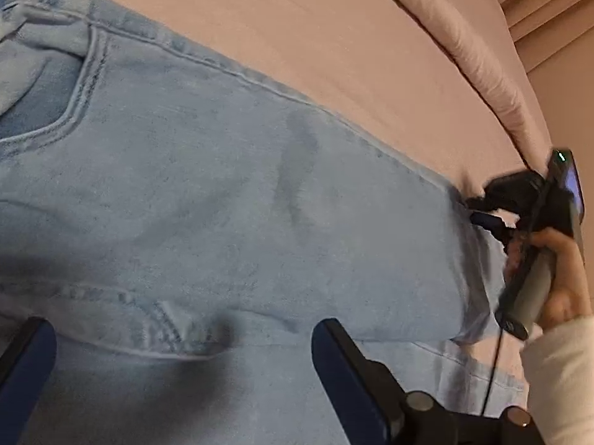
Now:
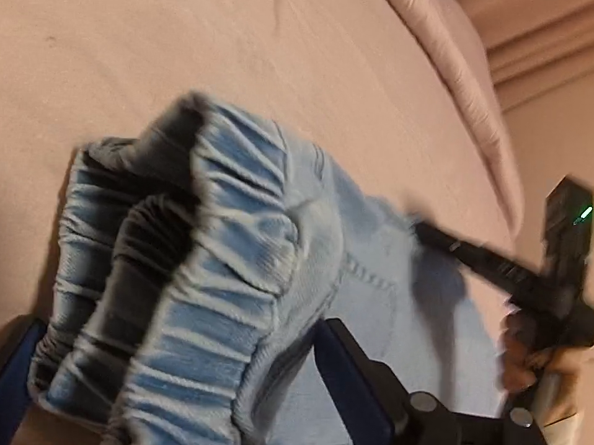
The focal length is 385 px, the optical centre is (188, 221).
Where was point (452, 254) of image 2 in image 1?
moved
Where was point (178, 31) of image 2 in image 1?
out of view
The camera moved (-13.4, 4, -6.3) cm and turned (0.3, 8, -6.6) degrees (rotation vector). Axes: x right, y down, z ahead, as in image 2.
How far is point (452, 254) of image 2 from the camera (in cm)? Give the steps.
In image 1: it moved, so can't triangulate
Estimated depth ≈ 22.5 cm
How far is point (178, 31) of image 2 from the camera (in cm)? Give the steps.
In image 1: out of view, so can't triangulate
Estimated depth ≈ 18.8 cm
